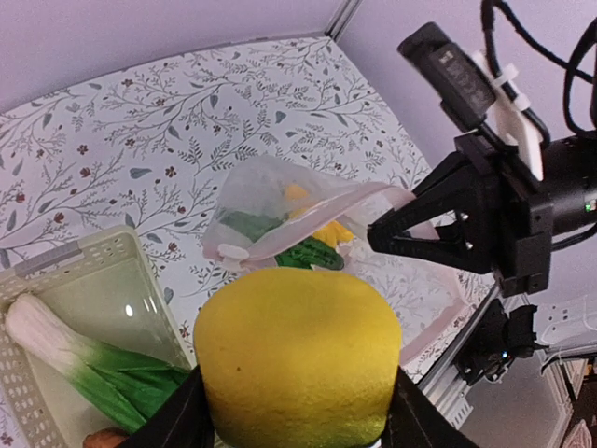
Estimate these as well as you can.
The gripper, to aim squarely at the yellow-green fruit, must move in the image up.
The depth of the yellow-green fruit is 0.07 metres.
